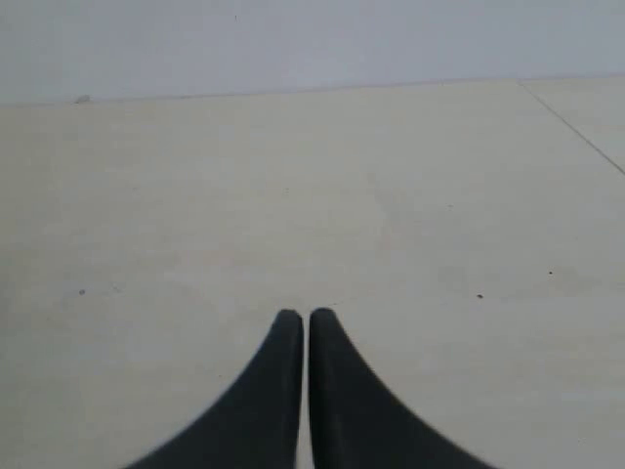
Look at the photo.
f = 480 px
Which sits closer to the camera, the point at column 229, row 251 or the point at column 528, row 16, in this frame? Return JSON.
Answer: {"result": "point at column 229, row 251"}
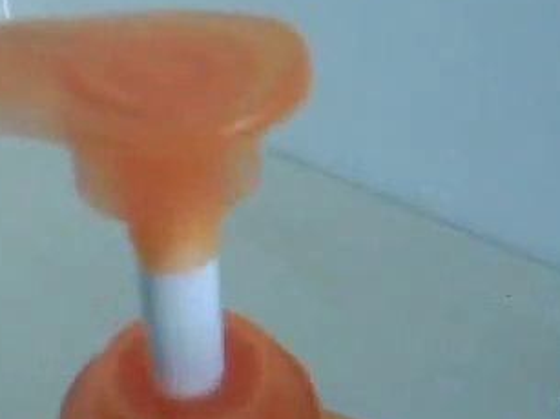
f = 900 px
Which sits closer to the camera, the point at column 272, row 75 or the point at column 51, row 332, in this frame? Return JSON.
Answer: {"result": "point at column 51, row 332"}
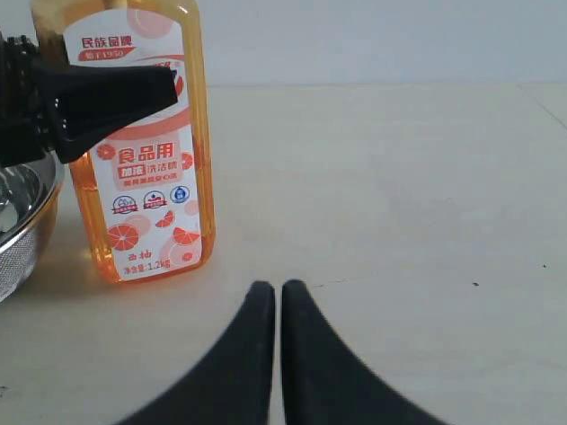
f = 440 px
Which sits closer to the camera, the point at column 445, row 362 or the point at column 31, row 94, in this frame? Return JSON.
Answer: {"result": "point at column 31, row 94"}
